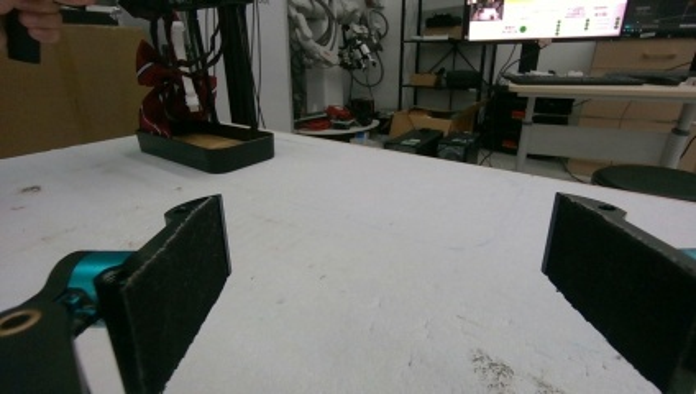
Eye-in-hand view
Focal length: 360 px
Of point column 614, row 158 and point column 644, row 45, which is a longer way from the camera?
point column 644, row 45
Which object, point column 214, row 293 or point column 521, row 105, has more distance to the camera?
point column 521, row 105
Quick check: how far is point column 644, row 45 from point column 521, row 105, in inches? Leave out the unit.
29.6
